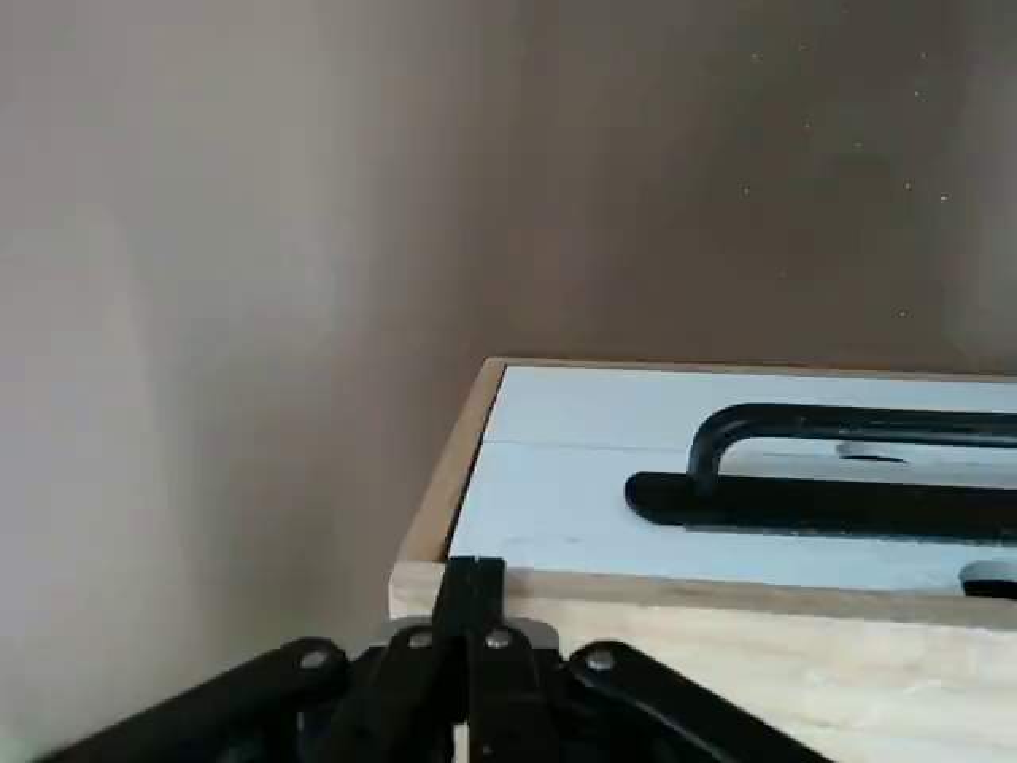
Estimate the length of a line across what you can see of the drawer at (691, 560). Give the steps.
Real size ~ 16.0 cm
Opposite edges: (400, 551), (958, 569)
Apparent size = sqrt((958 - 400)**2 + (569 - 551)**2) = 558 px
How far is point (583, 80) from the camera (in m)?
0.30
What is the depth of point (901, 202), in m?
0.30
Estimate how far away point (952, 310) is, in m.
0.32
